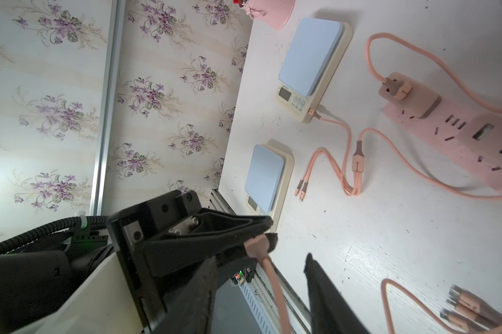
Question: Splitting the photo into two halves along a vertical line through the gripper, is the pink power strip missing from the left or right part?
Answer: left

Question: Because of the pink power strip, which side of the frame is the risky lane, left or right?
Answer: right

